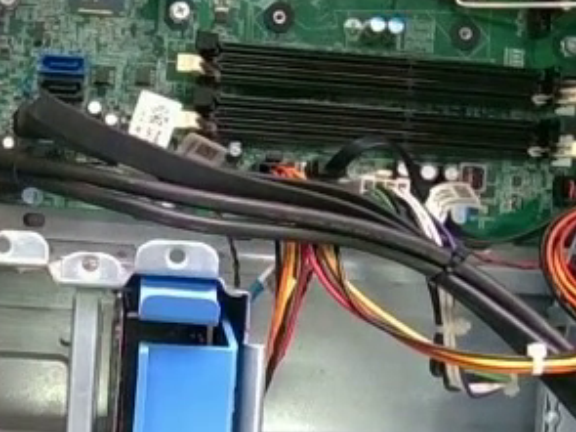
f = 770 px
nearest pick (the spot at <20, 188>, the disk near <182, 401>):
disk near <182, 401>
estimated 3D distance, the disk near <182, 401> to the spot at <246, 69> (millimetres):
170
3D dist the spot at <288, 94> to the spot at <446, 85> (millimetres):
63
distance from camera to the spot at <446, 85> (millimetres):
319
